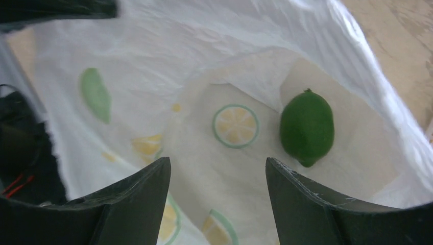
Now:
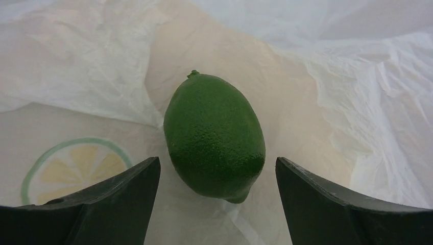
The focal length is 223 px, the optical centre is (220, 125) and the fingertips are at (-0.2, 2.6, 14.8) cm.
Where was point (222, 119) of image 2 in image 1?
[310, 119]
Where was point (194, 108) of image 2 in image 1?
[299, 109]
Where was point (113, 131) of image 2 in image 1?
[255, 106]
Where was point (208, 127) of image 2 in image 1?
[302, 120]
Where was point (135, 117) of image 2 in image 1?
[268, 103]
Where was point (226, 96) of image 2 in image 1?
[319, 108]
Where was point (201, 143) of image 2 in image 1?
[295, 127]
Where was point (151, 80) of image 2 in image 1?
[285, 86]
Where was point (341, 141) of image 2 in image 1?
[395, 157]
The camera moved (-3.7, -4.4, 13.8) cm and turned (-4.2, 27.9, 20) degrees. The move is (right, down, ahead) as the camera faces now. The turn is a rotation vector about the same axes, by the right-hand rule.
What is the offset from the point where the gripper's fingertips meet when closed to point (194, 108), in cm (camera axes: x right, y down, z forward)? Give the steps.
Match in image 1: (299, 109)
Lens distortion: too large to triangulate
Estimated depth ≈ 13.6 cm
Right of the camera = (x − centre x) × depth / focal length = (194 − 220) × 13.6 / 223 = -1.6 cm
Down from the camera = (y − centre y) × depth / focal length = (108 − 125) × 13.6 / 223 = -1.0 cm
From the fingertips = (right, down, depth) − fingertips = (-1.6, -1.0, 13.6) − (-0.2, 2.6, 14.8) = (-1.4, -3.6, -1.2) cm
Is that point where the fingertips would close? no
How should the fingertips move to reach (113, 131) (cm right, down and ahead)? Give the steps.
Match in image 1: (255, 106)
Lens distortion: small
Without the rotation = (255, 106) rotated by (4.2, -27.9, -20) degrees = (133, 96)
Shift in y = 96 − 131 = -35 px
Pixels from centre = 96 − 125 = -29 px
Depth = (focal length × move down − pixels from centre × move ahead) / shift = (223 × (-4.4) − (-29) × 13.8) / (-35) = (-981.2 − (-400.2)) / (-35) = -581 / (-35) = 16.6 cm
Right of the camera = (x − centre x) × depth / focal length = (113 − 220) × 16.6 / 223 = -8.0 cm
Down from the camera = (y − centre y) × depth / focal length = (131 − 125) × 16.6 / 223 = 0.4 cm
From the fingertips = (right, down, depth) − fingertips = (-8.0, 0.4, 16.6) − (-0.2, 2.6, 14.8) = (-7.8, -2.2, 1.8) cm
Is that point where the fingertips would close? no
